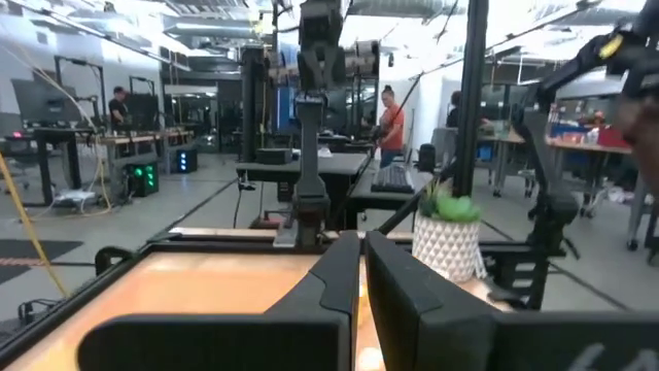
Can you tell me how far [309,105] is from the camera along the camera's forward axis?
2.657ft

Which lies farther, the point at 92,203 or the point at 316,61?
the point at 92,203

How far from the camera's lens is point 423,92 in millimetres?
4873

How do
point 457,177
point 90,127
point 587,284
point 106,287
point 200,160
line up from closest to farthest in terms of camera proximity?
point 106,287, point 457,177, point 587,284, point 90,127, point 200,160

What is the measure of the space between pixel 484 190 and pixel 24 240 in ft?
18.518

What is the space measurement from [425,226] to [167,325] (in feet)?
2.188

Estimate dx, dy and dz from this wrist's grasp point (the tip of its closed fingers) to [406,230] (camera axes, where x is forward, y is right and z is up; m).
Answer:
(0.868, 0.207, -0.103)

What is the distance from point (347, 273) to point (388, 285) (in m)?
0.010

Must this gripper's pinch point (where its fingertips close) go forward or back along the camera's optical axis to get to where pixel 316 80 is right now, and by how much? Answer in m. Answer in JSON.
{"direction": "forward", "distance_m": 0.381}

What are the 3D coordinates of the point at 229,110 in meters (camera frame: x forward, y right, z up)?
(5.497, -1.705, 1.284)

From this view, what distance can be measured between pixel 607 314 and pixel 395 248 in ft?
0.184

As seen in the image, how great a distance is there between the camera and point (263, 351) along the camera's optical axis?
0.036m

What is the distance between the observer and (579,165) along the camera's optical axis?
4.050 metres

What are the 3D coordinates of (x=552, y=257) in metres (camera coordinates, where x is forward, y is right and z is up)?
(0.813, 0.542, -0.169)

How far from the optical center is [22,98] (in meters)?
3.272

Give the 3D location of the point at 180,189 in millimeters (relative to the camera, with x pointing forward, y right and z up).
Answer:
(4944, -2257, -8)

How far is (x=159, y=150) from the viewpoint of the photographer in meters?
5.273

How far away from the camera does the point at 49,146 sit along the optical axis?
12.299ft

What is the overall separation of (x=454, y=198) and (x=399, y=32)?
4744mm

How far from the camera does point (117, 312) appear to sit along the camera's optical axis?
17.81 inches

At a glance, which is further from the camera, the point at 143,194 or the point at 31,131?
the point at 143,194

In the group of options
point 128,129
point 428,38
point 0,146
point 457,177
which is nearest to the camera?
point 457,177

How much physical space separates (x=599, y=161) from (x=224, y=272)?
4.686m

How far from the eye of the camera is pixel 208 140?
5606 millimetres

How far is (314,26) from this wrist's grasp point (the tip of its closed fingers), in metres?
0.479

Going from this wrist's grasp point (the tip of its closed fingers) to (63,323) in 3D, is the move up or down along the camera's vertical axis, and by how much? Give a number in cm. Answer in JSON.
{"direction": "down", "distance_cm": 18.0}
